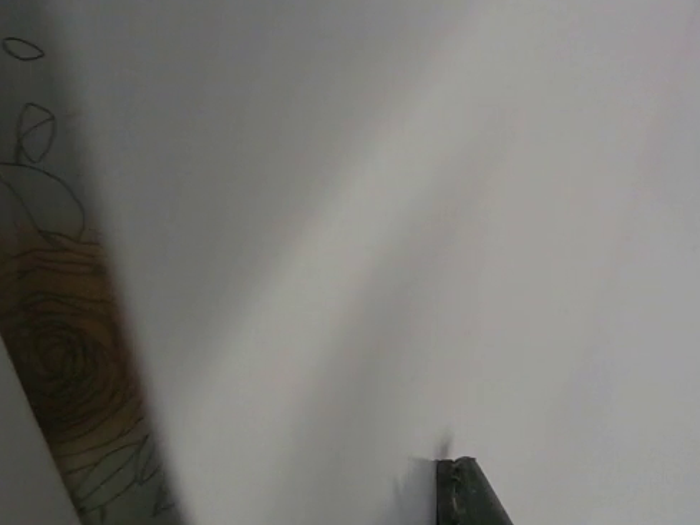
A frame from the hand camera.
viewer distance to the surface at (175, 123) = 12.5 centimetres
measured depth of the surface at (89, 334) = 12.0 centimetres
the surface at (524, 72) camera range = 16.0 centimetres
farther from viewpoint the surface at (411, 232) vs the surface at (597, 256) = the surface at (597, 256)
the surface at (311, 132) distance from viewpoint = 13.5 centimetres
